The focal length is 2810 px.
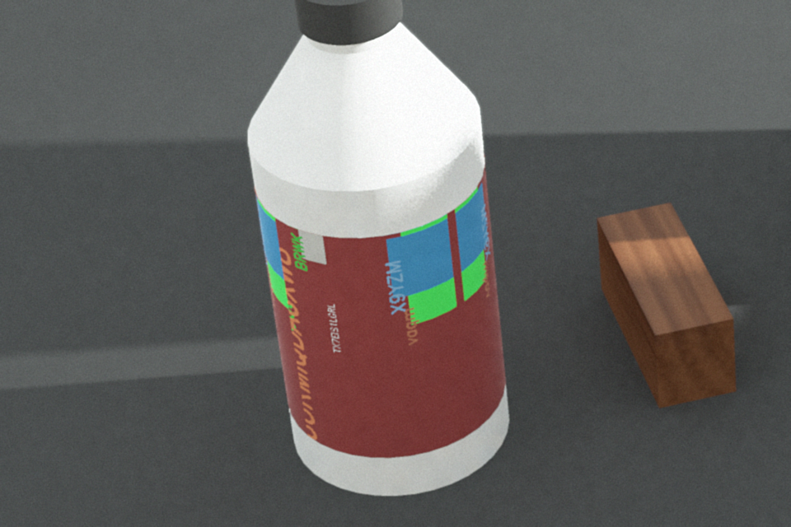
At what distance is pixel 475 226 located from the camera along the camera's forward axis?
2.678ft

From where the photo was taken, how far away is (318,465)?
86.0 cm

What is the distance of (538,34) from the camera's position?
1.060 m

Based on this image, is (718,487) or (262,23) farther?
(262,23)

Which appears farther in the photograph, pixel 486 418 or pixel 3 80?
pixel 3 80

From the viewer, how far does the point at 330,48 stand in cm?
78.6

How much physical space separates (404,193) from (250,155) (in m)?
0.051

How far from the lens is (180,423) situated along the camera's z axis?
892mm

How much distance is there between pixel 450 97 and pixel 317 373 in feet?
0.310

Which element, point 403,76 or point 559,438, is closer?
point 403,76

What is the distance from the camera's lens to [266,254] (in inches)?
32.65

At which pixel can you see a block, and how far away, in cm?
(666, 305), 86.9 cm

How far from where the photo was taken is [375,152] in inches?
30.97

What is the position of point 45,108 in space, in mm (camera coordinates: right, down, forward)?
(-131, -58, 1052)

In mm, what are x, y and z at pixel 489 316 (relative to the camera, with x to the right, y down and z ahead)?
(28, 16, 839)

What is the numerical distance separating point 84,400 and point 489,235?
0.158 m

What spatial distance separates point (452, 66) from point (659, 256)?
0.184 meters

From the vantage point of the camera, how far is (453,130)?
798 mm
